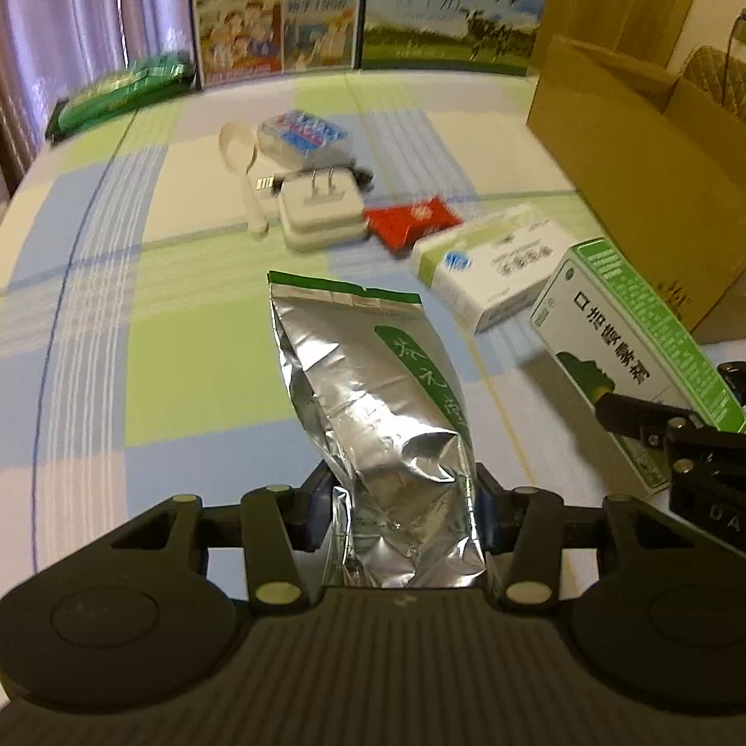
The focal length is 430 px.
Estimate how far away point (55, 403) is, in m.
0.211
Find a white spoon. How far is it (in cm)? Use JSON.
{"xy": [236, 138], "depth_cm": 35.1}
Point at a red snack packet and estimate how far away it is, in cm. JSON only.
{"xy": [399, 226], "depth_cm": 29.8}
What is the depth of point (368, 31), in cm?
44.4
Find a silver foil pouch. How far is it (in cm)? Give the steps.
Location: (370, 379)
Edge pixels: (311, 440), (464, 409)
Size in the image = sqrt((464 - 311)**2 + (440 - 409)**2) = 156 px
Actual size ~ 5.1 cm
Distance from the camera = focal length * actual size / size in the image = 430 * 5.1 / 156 = 14.1 cm
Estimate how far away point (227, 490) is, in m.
0.203
